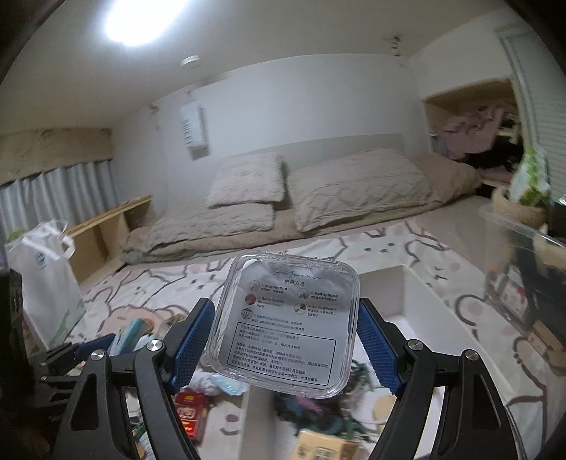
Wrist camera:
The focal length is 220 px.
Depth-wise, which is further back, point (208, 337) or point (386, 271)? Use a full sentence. Of point (208, 337) and point (386, 271), the more remote from the camera is point (386, 271).
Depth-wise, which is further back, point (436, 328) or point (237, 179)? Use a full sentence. Of point (436, 328) and point (237, 179), the more remote from the camera is point (237, 179).
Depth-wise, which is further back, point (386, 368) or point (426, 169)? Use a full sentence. Of point (386, 368) and point (426, 169), the more remote from the camera is point (426, 169).
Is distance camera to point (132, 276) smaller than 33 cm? No
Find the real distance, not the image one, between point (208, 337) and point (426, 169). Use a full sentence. The distance from point (208, 337) to point (426, 169) is 122.7 cm.
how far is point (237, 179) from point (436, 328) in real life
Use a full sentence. The real-world distance between point (436, 328) and point (237, 179) is approximately 100.1 cm.
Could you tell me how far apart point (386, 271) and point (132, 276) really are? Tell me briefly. Straight-line distance, point (386, 271) to point (132, 276): 97.3 cm.
